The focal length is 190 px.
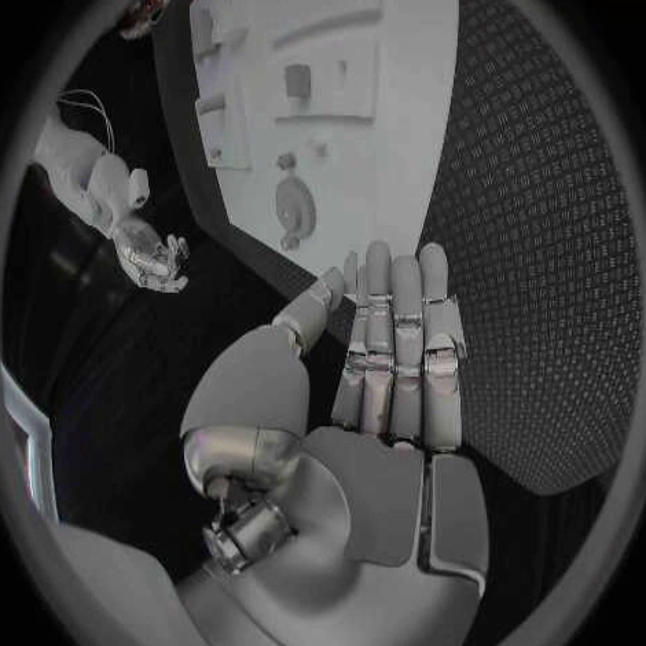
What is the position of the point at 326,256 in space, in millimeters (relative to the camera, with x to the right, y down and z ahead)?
(4, -67, 233)

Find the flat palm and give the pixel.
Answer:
[385,496]

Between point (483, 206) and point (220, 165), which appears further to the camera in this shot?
point (220, 165)

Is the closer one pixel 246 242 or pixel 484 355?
pixel 484 355

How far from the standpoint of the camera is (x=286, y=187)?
19.1cm

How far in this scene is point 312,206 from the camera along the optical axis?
0.195 m

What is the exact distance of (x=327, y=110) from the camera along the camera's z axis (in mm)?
118

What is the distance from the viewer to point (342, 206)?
17.6cm

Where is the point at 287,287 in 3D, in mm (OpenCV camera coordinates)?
(-67, -54, 356)

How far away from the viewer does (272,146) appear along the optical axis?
0.181 metres

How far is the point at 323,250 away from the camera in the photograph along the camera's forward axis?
0.230 metres

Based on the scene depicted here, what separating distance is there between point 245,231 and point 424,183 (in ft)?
1.098

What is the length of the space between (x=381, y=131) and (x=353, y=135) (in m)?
0.025

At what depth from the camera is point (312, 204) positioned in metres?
0.194

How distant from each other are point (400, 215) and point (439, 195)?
0.118 ft

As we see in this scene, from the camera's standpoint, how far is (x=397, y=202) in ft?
0.453

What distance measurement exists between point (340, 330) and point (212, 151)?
32.2 cm

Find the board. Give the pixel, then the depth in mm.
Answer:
[391, 172], 126 mm

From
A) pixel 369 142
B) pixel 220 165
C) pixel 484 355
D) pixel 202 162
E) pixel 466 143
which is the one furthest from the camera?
pixel 202 162
